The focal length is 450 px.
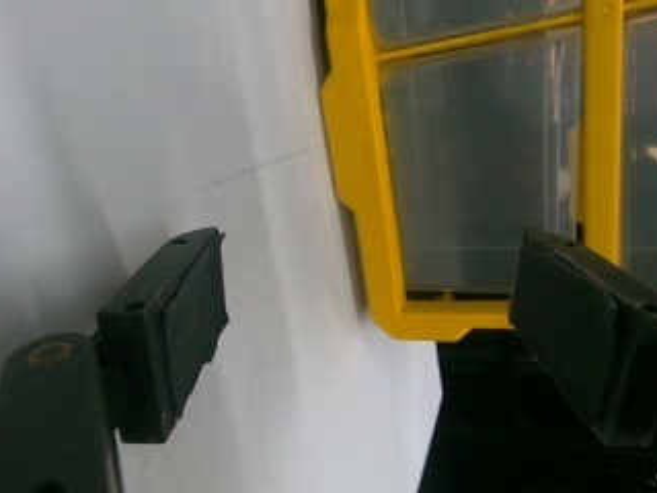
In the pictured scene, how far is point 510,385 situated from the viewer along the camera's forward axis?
1.177 meters

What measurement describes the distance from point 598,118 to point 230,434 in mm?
176

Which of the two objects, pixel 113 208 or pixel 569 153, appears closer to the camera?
pixel 113 208

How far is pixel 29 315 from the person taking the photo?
82 millimetres

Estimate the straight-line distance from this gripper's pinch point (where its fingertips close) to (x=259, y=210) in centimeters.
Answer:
5.7

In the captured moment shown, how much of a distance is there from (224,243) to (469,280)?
0.132m

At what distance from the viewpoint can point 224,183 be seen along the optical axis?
137 mm

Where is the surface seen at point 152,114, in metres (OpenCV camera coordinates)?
(-0.044, -0.033, 0.111)

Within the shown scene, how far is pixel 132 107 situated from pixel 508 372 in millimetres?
1266

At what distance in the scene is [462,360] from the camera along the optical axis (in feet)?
4.195

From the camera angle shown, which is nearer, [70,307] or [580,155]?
[70,307]

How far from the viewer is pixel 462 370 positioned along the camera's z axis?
1269 mm

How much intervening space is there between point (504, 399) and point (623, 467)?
0.949 feet

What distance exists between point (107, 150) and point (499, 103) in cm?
15.5

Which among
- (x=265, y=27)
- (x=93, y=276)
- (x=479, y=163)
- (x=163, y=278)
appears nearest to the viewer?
(x=163, y=278)

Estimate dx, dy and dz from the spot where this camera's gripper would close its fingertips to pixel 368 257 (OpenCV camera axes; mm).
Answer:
(10, -1, 109)

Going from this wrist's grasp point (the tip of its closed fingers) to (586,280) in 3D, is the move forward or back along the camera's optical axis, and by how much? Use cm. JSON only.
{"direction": "back", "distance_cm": 3.3}

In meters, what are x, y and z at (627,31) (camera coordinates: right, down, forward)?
(0.111, -0.080, 0.164)

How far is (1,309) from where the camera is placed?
77 millimetres

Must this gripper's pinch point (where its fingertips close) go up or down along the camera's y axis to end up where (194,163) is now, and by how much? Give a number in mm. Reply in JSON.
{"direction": "up", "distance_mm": 30}

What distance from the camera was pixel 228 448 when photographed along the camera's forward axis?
0.134 m

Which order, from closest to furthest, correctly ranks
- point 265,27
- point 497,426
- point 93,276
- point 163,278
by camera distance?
1. point 163,278
2. point 93,276
3. point 265,27
4. point 497,426

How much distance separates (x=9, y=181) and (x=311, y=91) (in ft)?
0.454

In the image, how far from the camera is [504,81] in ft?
0.603

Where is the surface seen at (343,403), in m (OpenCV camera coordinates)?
(0.008, 0.077, 0.218)

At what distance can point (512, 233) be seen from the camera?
202mm

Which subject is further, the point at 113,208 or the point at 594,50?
the point at 594,50
